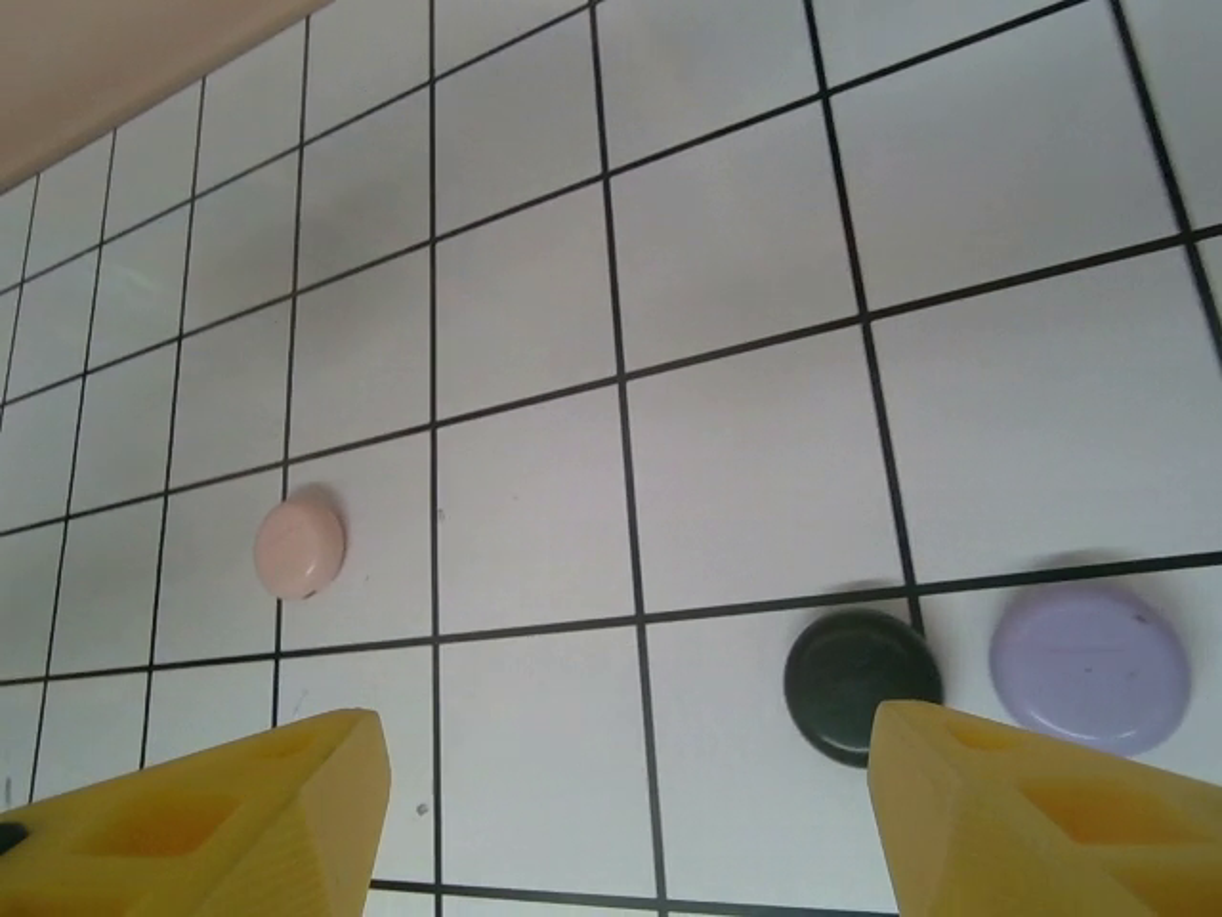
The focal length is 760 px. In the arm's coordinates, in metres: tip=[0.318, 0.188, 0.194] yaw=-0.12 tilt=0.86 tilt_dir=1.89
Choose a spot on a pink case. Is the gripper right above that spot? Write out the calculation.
Pink case: pixel (302, 547)
Where the gripper would land: (875, 707)
Gap right in the picture ≈ -0.252 m
Gap up in the picture ≈ 0.076 m
Picture right, in the arm's axes = (cos(yaw), sin(yaw)) = (cos(-0.12), sin(-0.12)) = (0.993, -0.120)
Picture up, in the arm's axes = (-sin(yaw), cos(yaw)) = (0.120, 0.993)
Move = gap right × picture right + gap up × picture up = -0.252 × (0.993, -0.120) + 0.076 × (0.120, 0.993) = (-0.241, 0.106) m
Target = tip + move = (0.318, 0.188) + (-0.241, 0.106) = (0.077, 0.294) m
Length of the move = √((-0.241)² + 0.106²) = 0.263 m
Lined up (within 0.02 m)? 0.263 ≥ 0.02, so no
